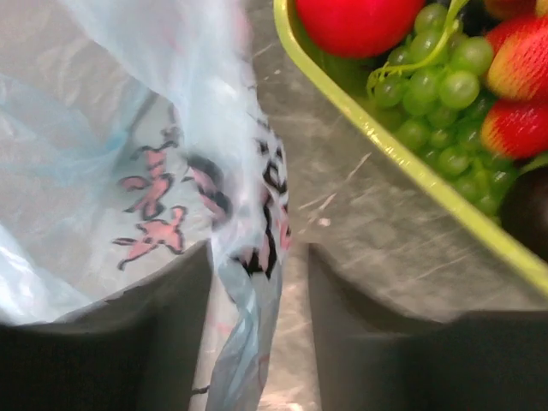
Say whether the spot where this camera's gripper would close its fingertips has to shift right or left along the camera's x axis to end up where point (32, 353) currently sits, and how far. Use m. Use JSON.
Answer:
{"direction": "left", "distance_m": 0.020}

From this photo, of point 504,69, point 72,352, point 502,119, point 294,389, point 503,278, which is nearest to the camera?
point 72,352

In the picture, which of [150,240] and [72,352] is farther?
[150,240]

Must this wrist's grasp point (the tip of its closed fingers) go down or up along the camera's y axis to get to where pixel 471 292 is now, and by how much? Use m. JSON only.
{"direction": "down", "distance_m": 0.042}

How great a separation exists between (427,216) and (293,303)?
119 millimetres

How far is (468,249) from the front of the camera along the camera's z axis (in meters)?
0.260

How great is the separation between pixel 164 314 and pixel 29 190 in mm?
290

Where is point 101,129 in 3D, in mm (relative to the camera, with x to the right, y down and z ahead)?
(-141, -62, 300)

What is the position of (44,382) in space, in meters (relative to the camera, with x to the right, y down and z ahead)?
(-0.027, 0.020, 0.042)

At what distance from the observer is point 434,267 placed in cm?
26.4

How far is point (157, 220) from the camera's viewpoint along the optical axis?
290 mm

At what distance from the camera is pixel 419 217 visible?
0.882 feet

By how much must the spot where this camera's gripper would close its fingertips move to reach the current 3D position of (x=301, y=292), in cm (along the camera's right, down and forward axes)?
(2.8, 4.9, 13.7)

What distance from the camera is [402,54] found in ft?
0.718

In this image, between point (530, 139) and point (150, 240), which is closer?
point (530, 139)

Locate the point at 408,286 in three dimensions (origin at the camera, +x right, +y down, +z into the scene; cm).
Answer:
(9.6, 5.8, 26.7)

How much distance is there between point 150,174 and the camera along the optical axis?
296mm

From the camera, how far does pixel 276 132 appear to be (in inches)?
11.78

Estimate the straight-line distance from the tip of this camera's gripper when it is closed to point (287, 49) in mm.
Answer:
131

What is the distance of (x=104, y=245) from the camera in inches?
11.71

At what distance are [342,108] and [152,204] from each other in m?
0.167

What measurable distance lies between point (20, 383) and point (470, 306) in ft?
0.910

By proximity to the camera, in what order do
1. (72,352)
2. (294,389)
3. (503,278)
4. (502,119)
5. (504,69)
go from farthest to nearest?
(294,389) → (503,278) → (502,119) → (504,69) → (72,352)

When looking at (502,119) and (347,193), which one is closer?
(502,119)

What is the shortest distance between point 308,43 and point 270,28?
9.6 centimetres

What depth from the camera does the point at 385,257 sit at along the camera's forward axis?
27.3cm
